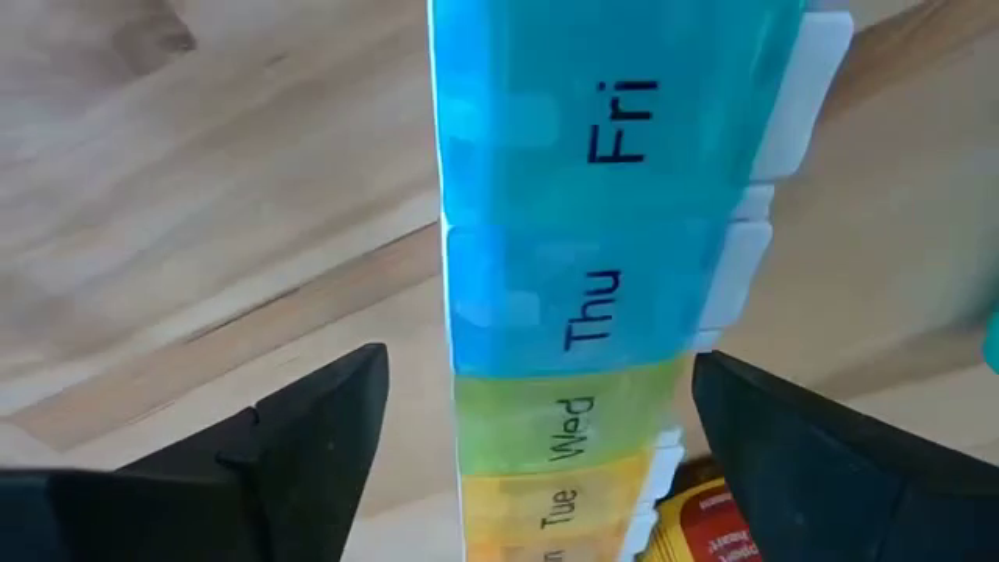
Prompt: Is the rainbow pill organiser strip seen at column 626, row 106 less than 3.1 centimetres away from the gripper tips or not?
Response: no

